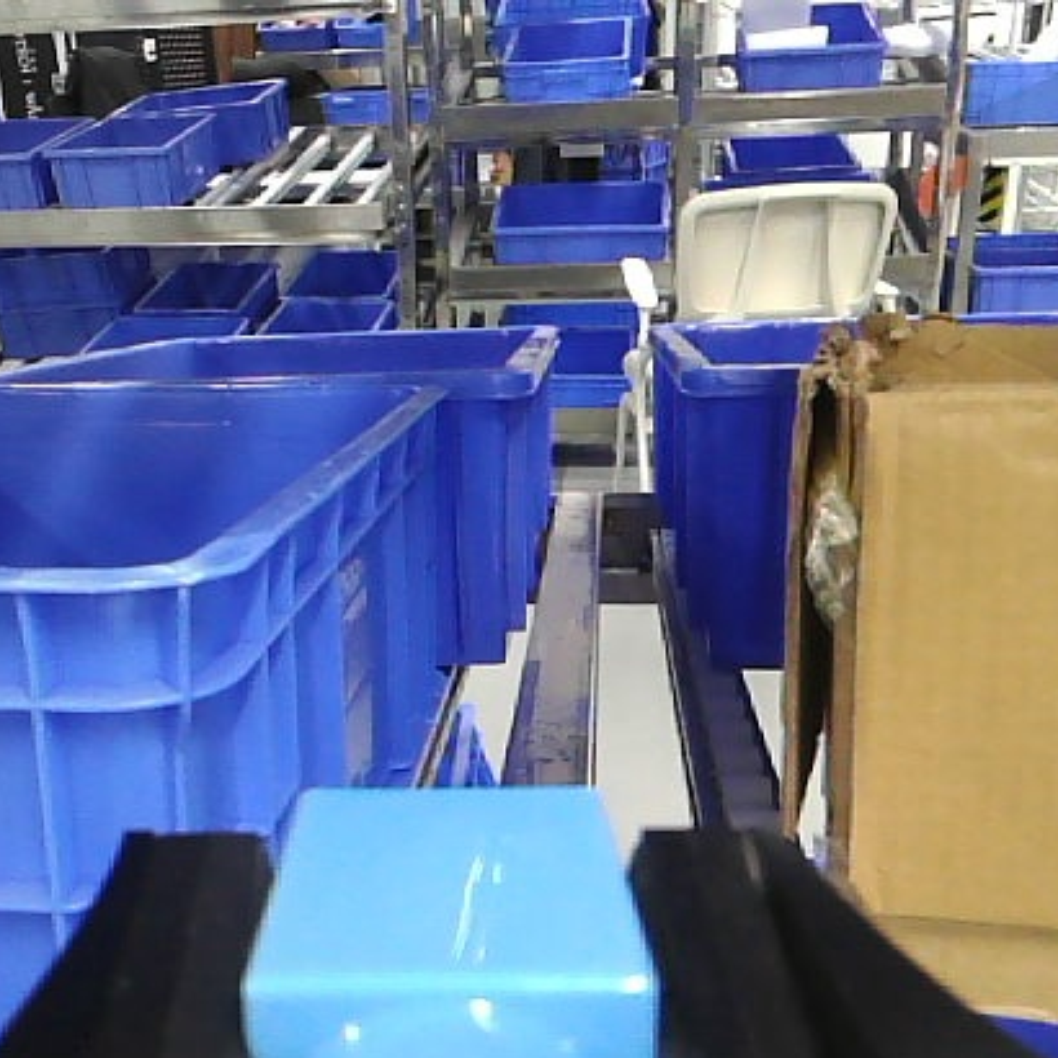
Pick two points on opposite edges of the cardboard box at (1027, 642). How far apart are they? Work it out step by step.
Physical size ≈ 23.4 cm
Opposite edges: (1027, 329), (1027, 1012)
Size in the image = 1012 − 329 = 683 px
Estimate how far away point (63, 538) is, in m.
0.711
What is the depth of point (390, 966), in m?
0.093
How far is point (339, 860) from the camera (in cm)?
10.6
